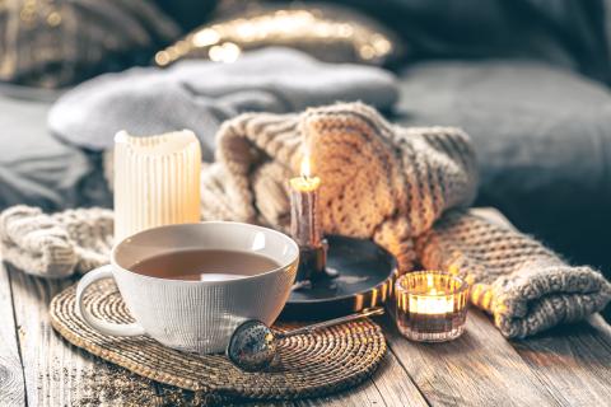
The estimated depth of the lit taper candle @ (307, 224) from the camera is 105 cm.
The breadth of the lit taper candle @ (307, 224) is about 2 cm.
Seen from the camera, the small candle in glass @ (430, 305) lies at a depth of 101 cm.
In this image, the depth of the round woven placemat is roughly 95 cm.
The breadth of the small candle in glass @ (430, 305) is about 5 cm.
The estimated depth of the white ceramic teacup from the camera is 93 cm.
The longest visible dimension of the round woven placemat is 21 cm.
